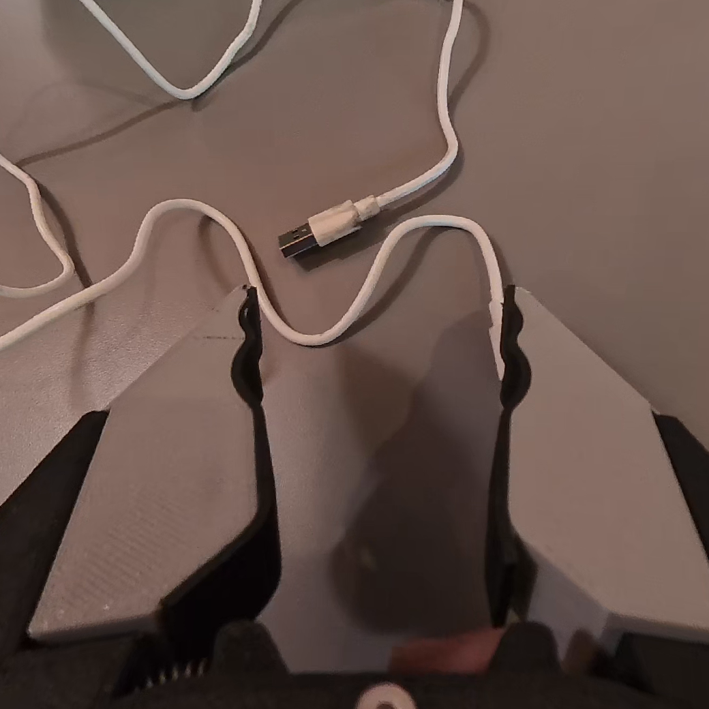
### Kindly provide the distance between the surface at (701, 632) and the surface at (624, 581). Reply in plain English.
About 0.3 inches, straight-line.

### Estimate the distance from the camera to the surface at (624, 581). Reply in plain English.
2.6 inches.

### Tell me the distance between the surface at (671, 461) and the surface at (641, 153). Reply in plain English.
It's about 5.4 inches.

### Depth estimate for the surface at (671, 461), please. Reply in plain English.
That's 3.2 inches.

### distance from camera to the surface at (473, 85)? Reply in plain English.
Depth: 7.9 inches.

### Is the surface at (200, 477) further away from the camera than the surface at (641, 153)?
No.

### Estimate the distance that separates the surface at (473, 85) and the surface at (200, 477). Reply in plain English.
I get 7.1 inches.

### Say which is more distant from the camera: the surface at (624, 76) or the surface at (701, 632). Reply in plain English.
Probably the surface at (624, 76).

